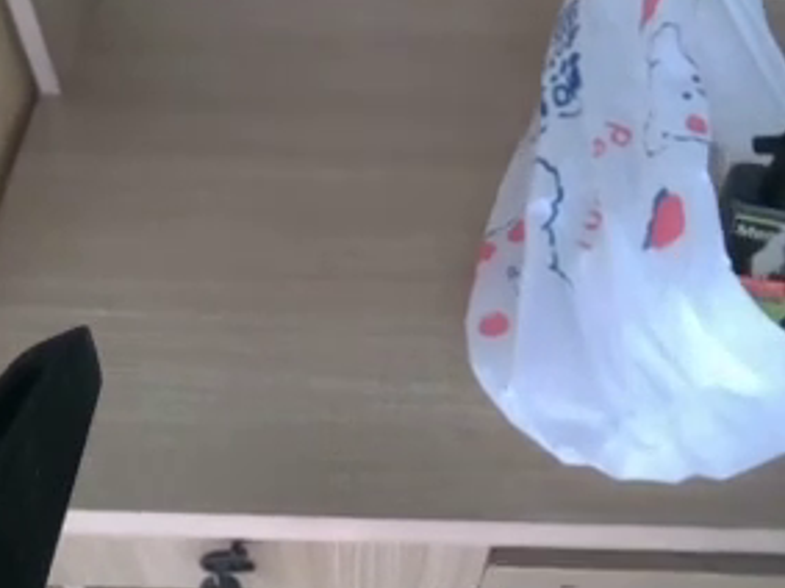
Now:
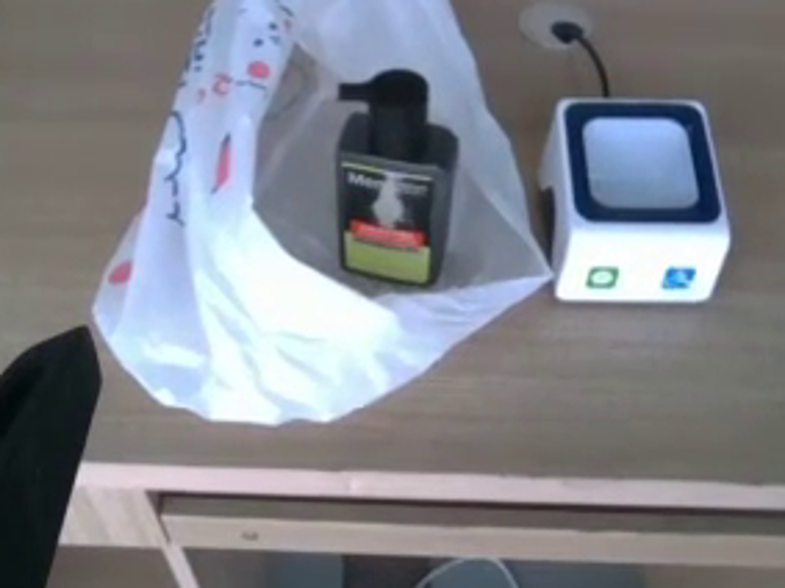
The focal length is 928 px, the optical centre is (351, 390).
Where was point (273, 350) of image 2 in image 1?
[703, 408]
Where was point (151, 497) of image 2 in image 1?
[490, 552]
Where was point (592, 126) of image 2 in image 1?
out of view
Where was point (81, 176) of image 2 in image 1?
[388, 218]
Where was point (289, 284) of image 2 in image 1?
[756, 347]
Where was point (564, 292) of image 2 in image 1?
out of view
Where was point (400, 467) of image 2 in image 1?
out of view
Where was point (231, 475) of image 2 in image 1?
[620, 534]
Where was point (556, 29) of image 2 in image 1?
out of view
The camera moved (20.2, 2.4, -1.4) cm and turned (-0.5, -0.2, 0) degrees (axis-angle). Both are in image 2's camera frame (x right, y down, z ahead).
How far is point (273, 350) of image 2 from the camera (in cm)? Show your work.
Match in image 1: (703, 408)
Lens distortion: small
Corrected for the turn = (703, 408) rotated by (0.5, 0.2, 0) degrees = (707, 400)
Disparity in x = 707 − 273 = 434 px
Pixels from centre = 707 − 351 = 356 px
Depth = (focal length × move right − pixels from centre × move ahead) ÷ disparity = (928 × 20.2 − 356 × (-1.4)) ÷ 434 = (18745.6 − (-498.4)) ÷ 434 = 19244 ÷ 434 = 44.3 cm
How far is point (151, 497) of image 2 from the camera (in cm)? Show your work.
Match in image 1: (490, 552)
Lens distortion: small
Corrected for the turn = (490, 552) rotated by (0.5, 0.2, 0) degrees = (493, 544)
Disparity in x = 493 − 151 = 342 px
Pixels from centre = 493 − 351 = 142 px
Depth = (focal length × move right − pixels from centre × move ahead) ÷ disparity = (928 × 20.2 − 142 × (-1.4)) ÷ 342 = (18745.6 − (-198.8)) ÷ 342 = 18944.4 ÷ 342 = 55.4 cm
